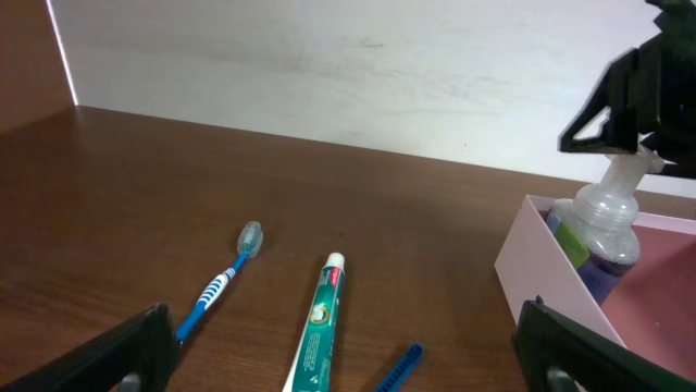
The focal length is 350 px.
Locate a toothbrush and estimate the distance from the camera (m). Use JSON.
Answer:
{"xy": [223, 285], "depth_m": 0.303}

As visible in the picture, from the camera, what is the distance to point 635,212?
0.846 feet

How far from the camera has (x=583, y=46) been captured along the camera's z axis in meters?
0.511

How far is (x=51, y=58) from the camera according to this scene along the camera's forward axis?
1.907 feet

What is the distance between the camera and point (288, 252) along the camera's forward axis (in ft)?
1.210

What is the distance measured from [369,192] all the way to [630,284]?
317 mm

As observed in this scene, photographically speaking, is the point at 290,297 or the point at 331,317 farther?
the point at 290,297

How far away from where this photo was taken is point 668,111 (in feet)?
0.673

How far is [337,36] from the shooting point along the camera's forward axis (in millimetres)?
540

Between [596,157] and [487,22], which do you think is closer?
[487,22]

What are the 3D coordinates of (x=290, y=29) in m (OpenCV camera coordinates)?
(-0.090, -0.257, 0.542)

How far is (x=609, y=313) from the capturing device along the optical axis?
34.5 centimetres

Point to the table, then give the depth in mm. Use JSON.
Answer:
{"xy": [129, 186], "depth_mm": 437}

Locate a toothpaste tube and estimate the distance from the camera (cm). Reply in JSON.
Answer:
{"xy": [317, 326], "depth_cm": 27.3}

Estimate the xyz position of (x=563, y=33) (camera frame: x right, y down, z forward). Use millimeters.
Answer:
(310, -236, 505)

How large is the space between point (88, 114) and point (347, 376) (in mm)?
633

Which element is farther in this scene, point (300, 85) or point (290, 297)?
point (300, 85)

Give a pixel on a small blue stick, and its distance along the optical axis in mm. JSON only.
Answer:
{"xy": [401, 365], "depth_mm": 263}

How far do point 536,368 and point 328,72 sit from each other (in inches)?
21.50

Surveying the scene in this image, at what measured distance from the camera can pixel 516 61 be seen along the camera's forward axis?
20.88 inches

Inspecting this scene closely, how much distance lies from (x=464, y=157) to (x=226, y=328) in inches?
19.06
